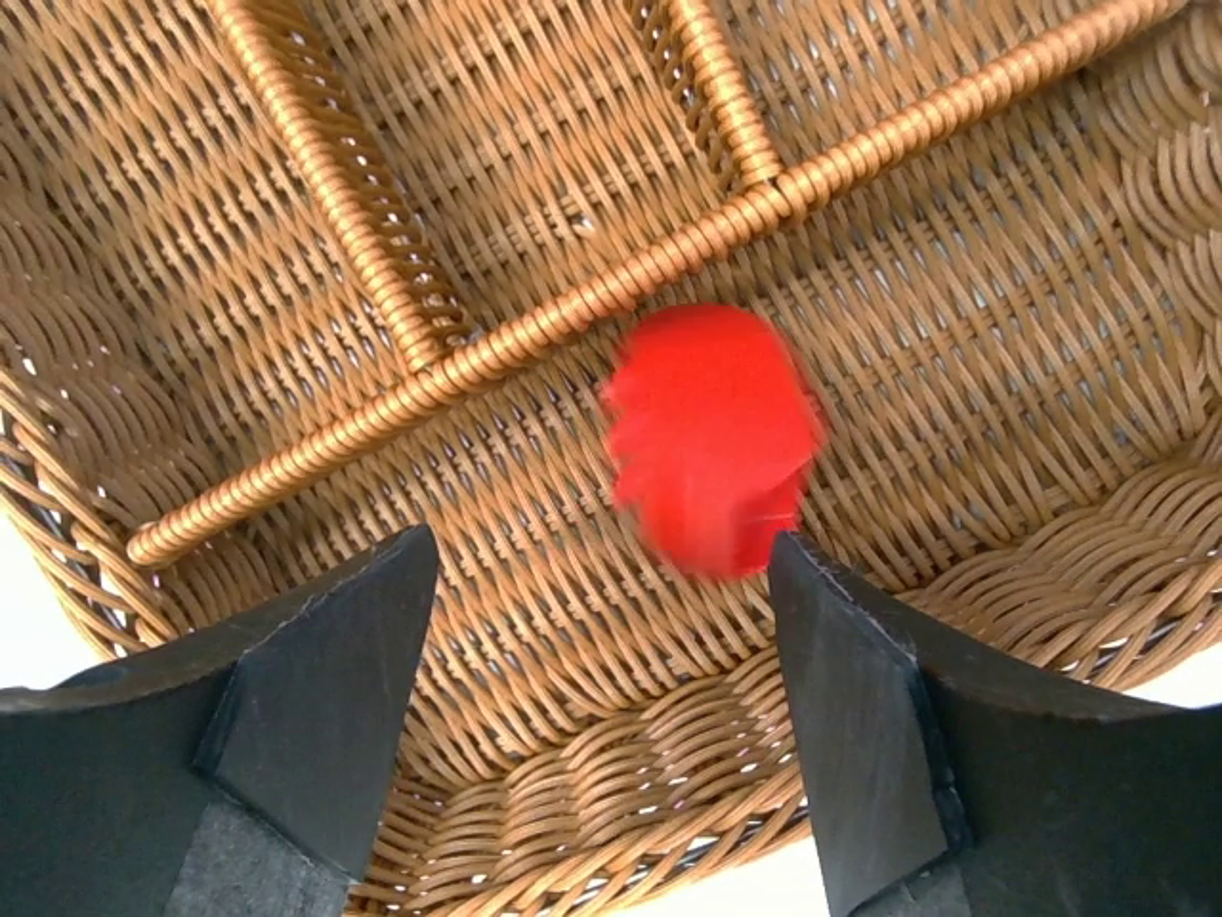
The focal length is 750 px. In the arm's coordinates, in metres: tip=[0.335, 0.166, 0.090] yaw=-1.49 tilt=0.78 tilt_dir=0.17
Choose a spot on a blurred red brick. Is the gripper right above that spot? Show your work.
Blurred red brick: pixel (711, 442)
Going straight down, the gripper lands at: (625, 506)
Offset right in the picture ≈ 0.022 m
Offset up in the picture ≈ 0.018 m
Picture right, in the arm's axes = (cos(yaw), sin(yaw)) = (cos(-1.49), sin(-1.49)) = (0.081, -0.997)
Picture up, in the arm's axes = (-sin(yaw), cos(yaw)) = (0.997, 0.081)
Move = offset right × picture right + offset up × picture up = 0.022 × (0.081, -0.997) + 0.018 × (0.997, 0.081) = (0.020, -0.020) m
Goal = tip + move = (0.335, 0.166) + (0.020, -0.020) = (0.355, 0.146) m
Distance to move = √(0.020² + (-0.020)²) = 0.028 m
Lined up (within 0.02 m)? 0.028 ≥ 0.02, so no
